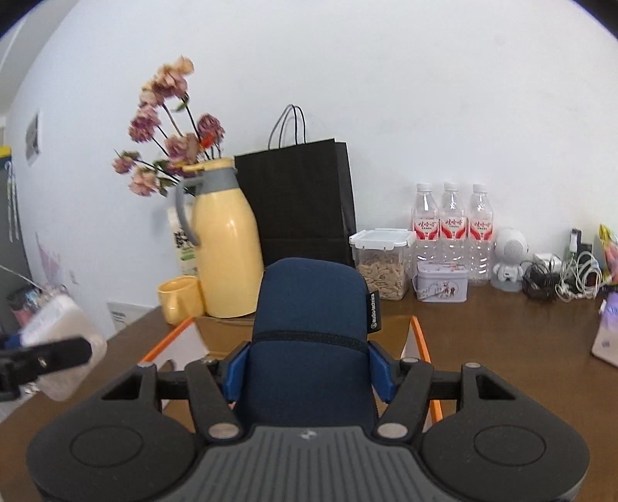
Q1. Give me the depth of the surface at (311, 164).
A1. 545 mm

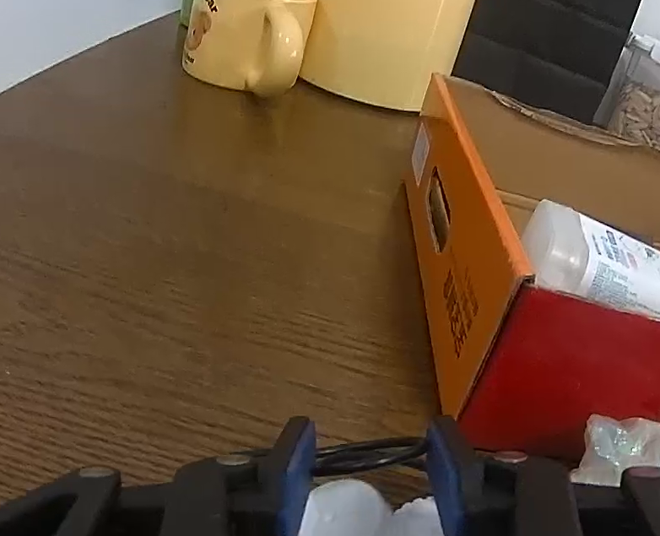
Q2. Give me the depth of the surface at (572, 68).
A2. 585 mm

